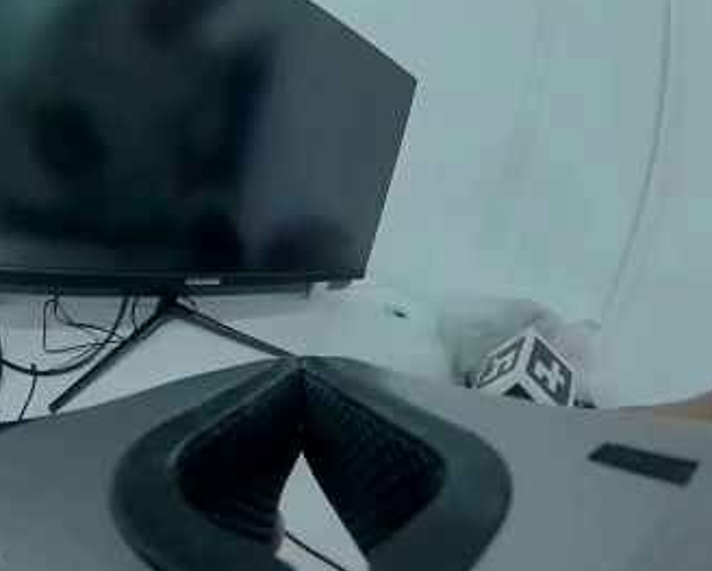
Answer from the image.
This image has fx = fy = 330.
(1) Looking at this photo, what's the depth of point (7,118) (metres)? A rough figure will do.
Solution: 0.15m.
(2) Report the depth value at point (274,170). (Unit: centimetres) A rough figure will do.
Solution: 37cm.
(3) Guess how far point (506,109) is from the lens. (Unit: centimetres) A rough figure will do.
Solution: 75cm.
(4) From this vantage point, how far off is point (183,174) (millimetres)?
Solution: 286mm.
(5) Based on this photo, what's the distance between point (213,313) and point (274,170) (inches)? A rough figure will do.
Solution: 11in.
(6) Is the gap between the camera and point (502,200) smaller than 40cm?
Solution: No.
